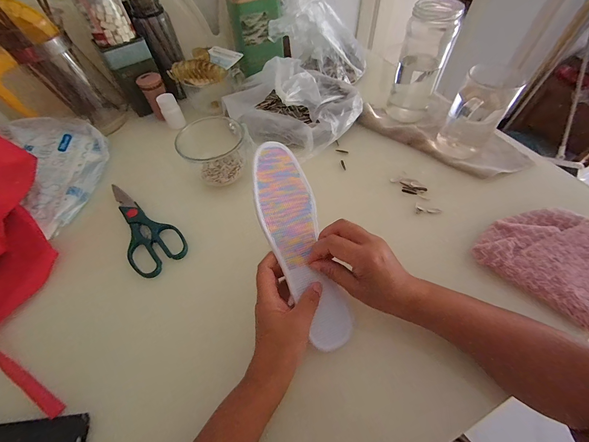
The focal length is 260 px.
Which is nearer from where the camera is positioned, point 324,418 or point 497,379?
point 497,379

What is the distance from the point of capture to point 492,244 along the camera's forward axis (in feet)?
1.085

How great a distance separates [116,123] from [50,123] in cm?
12.0

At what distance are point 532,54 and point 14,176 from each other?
213.6cm

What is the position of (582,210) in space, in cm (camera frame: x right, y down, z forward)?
(46.0, -1.8, 40.8)

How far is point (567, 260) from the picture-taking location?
0.309 meters

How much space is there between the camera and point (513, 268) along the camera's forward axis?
1.037 feet

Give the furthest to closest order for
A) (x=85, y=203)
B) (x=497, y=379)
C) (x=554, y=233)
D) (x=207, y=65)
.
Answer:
(x=207, y=65), (x=85, y=203), (x=554, y=233), (x=497, y=379)

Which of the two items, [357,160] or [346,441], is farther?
[357,160]

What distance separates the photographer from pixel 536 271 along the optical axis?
310mm

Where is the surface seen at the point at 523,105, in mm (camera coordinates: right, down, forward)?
(1357, -682, 1512)

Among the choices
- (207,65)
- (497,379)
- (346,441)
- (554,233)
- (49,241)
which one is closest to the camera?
(497,379)

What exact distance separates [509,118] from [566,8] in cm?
55.5

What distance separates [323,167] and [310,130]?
0.243ft

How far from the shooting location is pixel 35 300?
0.345 metres

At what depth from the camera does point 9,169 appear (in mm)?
356

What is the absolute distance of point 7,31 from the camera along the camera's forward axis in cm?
39.6

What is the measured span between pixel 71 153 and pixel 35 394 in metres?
0.404

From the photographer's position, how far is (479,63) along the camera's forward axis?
1.691 meters

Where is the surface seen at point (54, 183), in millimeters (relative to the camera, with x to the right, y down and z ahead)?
(-416, -66, 446)

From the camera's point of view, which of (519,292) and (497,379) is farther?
(519,292)

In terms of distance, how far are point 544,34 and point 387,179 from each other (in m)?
1.626

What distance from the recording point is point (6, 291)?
0.349m
